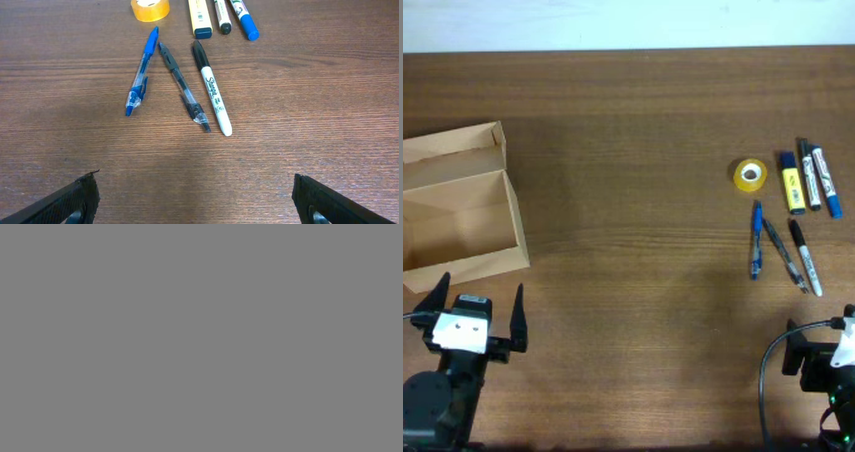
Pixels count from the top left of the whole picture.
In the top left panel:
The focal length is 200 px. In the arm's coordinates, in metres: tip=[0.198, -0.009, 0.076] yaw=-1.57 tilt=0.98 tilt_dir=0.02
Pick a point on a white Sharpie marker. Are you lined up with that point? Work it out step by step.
White Sharpie marker: pixel (212, 87)
Where the gripper would land if lowered vertically: (201, 207)
Error right in the image: about 0.012 m
Error up in the image: about 0.118 m
Image right, in the arm's axes = (cos(yaw), sin(yaw)) = (cos(-1.57), sin(-1.57)) = (0.001, -1.000)
Image up, in the arm's axes = (-sin(yaw), cos(yaw)) = (1.000, 0.001)
Move = error right * image right + error up * image up = 0.012 * (0.001, -1.000) + 0.118 * (1.000, 0.001) = (0.118, -0.012) m
New position = tip + move = (0.198, -0.009) + (0.118, -0.012) = (0.316, -0.021) m
Distance to move = sqrt(0.118^2 + (-0.012)^2) = 0.119 m
Lined up (within 0.02 m)? 0.119 >= 0.02, so no
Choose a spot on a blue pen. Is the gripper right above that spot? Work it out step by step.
Blue pen: pixel (142, 68)
Where the gripper would land if lowered vertically: (201, 207)
Error right in the image: about -0.071 m
Error up in the image: about 0.151 m
Image right, in the arm's axes = (cos(yaw), sin(yaw)) = (cos(-1.57), sin(-1.57)) = (0.001, -1.000)
Image up, in the arm's axes = (-sin(yaw), cos(yaw)) = (1.000, 0.001)
Move = error right * image right + error up * image up = -0.071 * (0.001, -1.000) + 0.151 * (1.000, 0.001) = (0.151, 0.071) m
New position = tip + move = (0.198, -0.009) + (0.151, 0.071) = (0.349, 0.062) m
Distance to move = sqrt(0.151^2 + 0.071^2) = 0.167 m
Lined up (within 0.02 m)? 0.167 >= 0.02, so no
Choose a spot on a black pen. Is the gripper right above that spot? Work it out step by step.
Black pen: pixel (182, 85)
Where the gripper would land if lowered vertically: (201, 207)
Error right in the image: about -0.021 m
Error up in the image: about 0.126 m
Image right, in the arm's axes = (cos(yaw), sin(yaw)) = (cos(-1.57), sin(-1.57)) = (0.001, -1.000)
Image up, in the arm's axes = (-sin(yaw), cos(yaw)) = (1.000, 0.001)
Move = error right * image right + error up * image up = -0.021 * (0.001, -1.000) + 0.126 * (1.000, 0.001) = (0.126, 0.021) m
New position = tip + move = (0.198, -0.009) + (0.126, 0.021) = (0.324, 0.012) m
Distance to move = sqrt(0.126^2 + 0.021^2) = 0.128 m
Lined up (within 0.02 m)? 0.128 >= 0.02, so no
